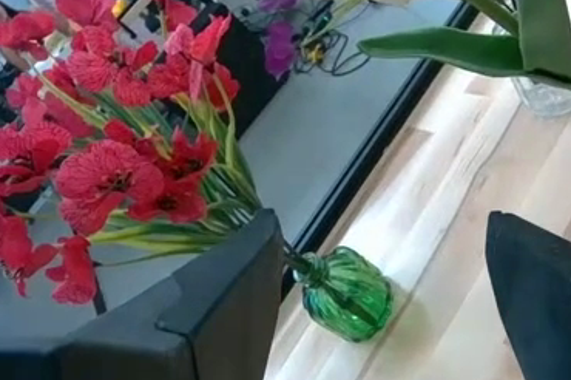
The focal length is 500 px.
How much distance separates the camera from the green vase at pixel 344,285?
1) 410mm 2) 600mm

1

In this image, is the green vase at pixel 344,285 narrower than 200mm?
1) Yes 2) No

1

